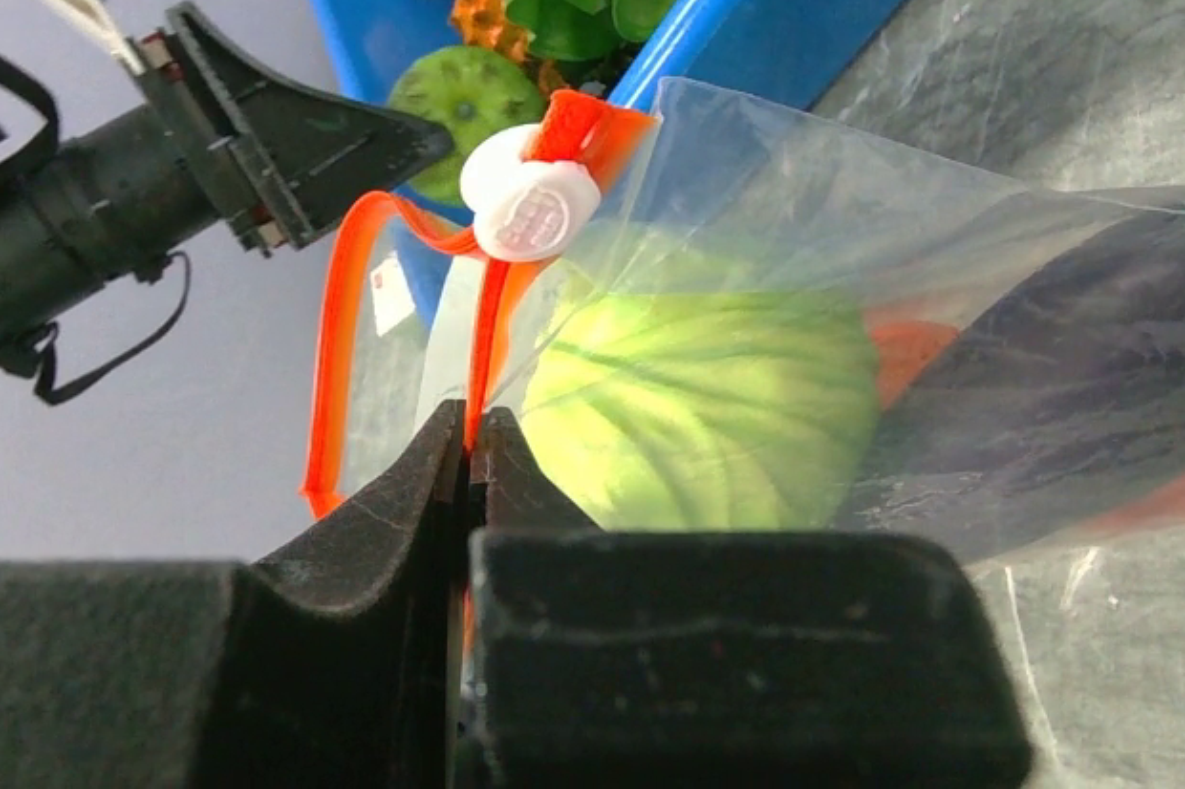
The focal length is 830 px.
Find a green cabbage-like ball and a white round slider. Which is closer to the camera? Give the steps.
Green cabbage-like ball: at (698, 411), depth ≈ 20.4 cm
White round slider: at (530, 197), depth ≈ 10.4 cm
Compare the depths: 10.4 < 20.4
Answer: white round slider
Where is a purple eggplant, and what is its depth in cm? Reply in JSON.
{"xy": [1126, 363], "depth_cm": 23.6}
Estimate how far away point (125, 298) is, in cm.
70.6
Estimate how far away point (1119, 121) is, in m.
0.280
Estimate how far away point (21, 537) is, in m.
0.635
